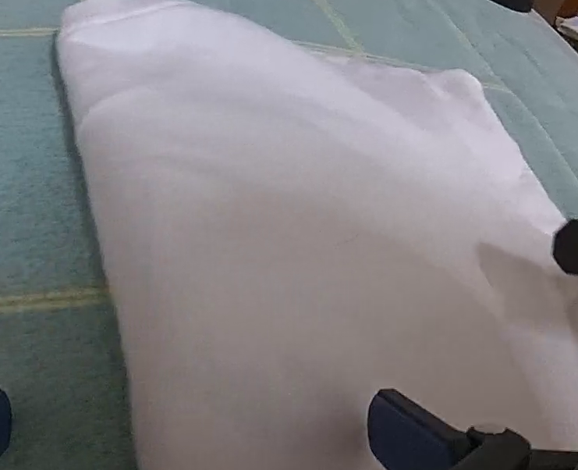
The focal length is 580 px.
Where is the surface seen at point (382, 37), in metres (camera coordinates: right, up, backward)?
(0.068, 0.136, -0.385)

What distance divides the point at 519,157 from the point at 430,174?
0.07m

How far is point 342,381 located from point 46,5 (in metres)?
0.24

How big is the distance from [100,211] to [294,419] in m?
0.09

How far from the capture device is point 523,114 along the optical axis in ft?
1.32

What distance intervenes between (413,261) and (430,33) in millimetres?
290

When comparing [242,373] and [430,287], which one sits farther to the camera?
[430,287]

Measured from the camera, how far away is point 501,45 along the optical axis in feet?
1.61

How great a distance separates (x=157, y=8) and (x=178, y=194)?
109mm

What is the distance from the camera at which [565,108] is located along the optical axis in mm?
458

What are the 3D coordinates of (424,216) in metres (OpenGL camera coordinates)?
(0.052, 0.007, -0.217)

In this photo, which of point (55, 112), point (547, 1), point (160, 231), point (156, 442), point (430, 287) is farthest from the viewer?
point (547, 1)

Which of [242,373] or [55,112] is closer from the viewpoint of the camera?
[242,373]

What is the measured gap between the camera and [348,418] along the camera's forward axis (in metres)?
0.15

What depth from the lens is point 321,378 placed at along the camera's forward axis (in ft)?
0.52

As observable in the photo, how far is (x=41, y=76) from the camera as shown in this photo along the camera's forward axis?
9.09 inches

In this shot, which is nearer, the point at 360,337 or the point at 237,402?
the point at 237,402

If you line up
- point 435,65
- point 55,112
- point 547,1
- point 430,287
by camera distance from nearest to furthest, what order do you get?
point 430,287
point 55,112
point 435,65
point 547,1

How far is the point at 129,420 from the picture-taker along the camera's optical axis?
154mm

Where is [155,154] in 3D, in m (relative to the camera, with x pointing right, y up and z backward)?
(-0.042, 0.026, -0.182)

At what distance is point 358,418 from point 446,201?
4.22 inches

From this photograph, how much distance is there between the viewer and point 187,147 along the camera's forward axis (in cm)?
18.8

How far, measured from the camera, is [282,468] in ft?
0.45
